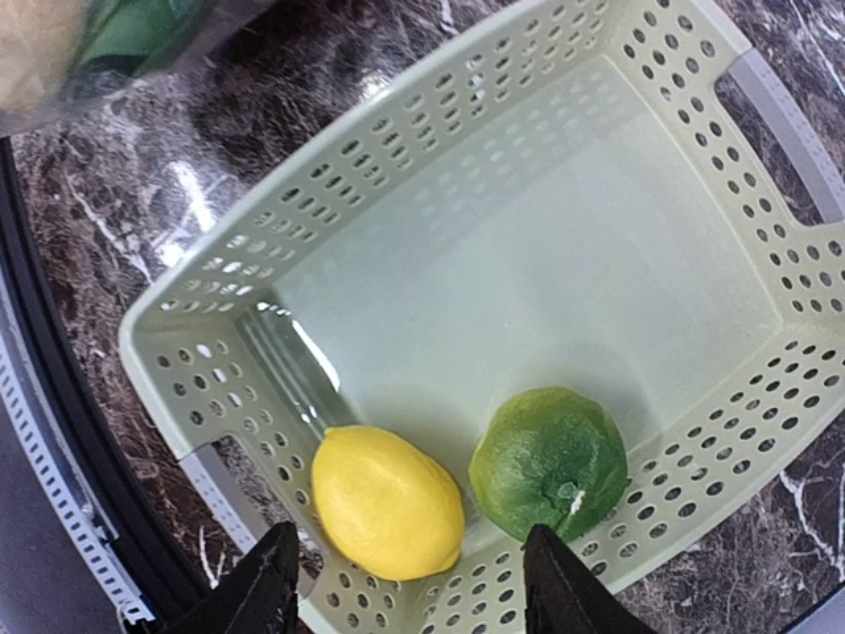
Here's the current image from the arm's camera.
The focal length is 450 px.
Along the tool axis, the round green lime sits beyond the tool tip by seven centimetres.
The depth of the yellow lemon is nineteen centimetres.
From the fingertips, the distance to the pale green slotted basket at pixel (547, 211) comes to eighteen centimetres.
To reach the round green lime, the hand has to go right.
